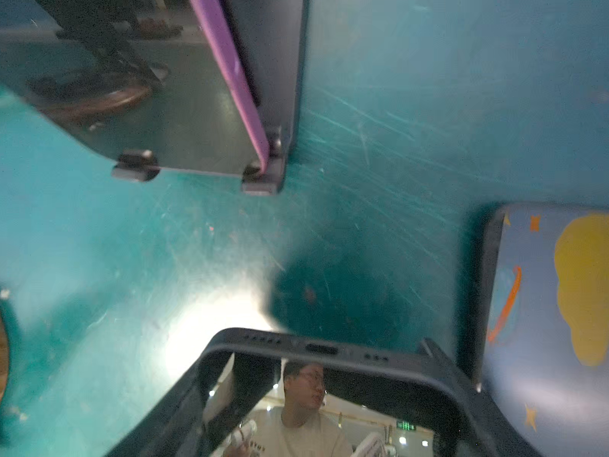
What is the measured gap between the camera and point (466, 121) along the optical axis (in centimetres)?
9.9

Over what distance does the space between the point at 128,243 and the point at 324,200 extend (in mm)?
99

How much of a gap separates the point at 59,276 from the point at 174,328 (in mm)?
68

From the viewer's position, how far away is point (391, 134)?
0.341 ft

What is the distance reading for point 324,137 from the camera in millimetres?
109

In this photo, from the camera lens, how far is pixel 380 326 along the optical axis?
0.113 m

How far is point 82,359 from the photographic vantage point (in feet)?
0.462

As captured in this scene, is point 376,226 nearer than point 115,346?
Yes

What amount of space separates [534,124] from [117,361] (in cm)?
21.3

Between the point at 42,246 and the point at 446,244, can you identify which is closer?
the point at 446,244

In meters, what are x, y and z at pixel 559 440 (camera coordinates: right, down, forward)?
(0.098, 0.076, 0.101)

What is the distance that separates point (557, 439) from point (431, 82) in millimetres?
139

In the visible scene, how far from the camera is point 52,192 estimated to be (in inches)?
5.34

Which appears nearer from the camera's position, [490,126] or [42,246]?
[490,126]

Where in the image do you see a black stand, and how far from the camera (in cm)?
(268,177), 9.5 cm

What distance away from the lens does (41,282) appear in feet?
0.464

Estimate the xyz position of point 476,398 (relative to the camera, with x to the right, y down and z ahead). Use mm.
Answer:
(46, 42, 69)

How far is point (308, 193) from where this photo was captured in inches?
4.43
